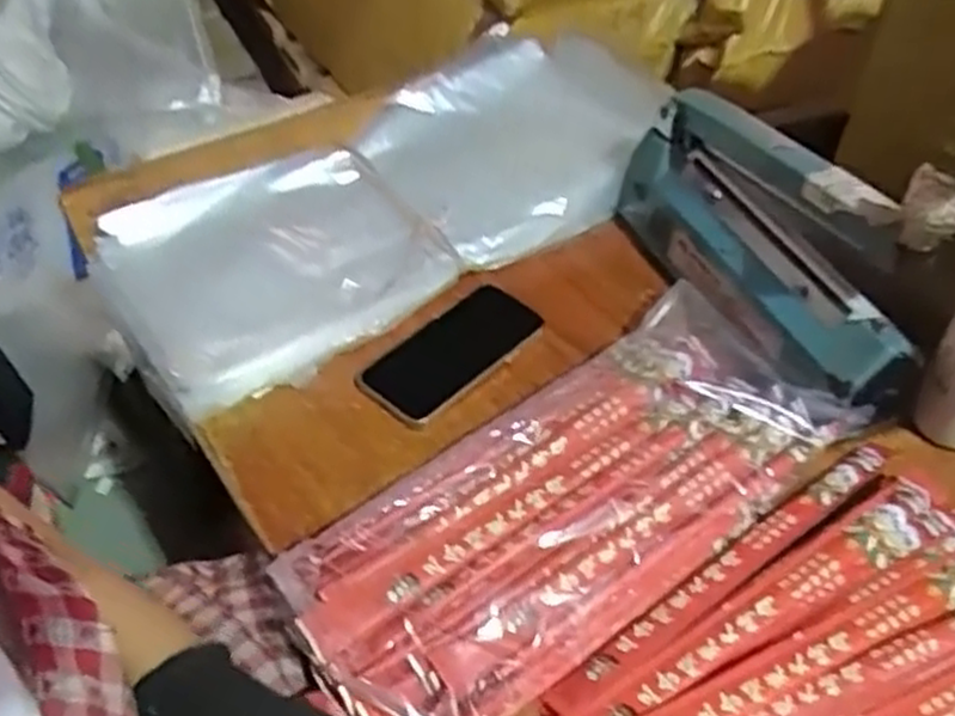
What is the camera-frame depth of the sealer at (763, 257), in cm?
63.4
